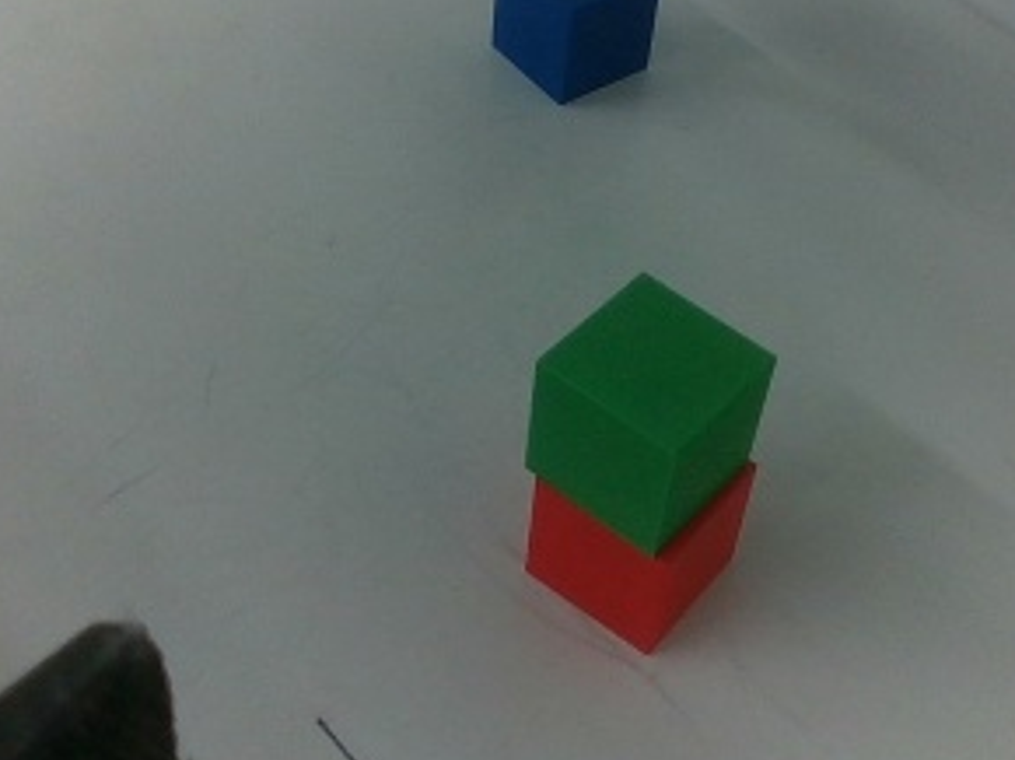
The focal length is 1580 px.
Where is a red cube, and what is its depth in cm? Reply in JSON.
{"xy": [635, 590], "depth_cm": 48.1}
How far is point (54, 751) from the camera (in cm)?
9.2
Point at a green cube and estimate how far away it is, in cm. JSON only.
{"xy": [652, 380], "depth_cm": 44.4}
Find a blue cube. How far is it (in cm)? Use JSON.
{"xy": [572, 26], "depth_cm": 65.1}
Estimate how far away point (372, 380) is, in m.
0.560
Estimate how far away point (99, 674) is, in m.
0.102
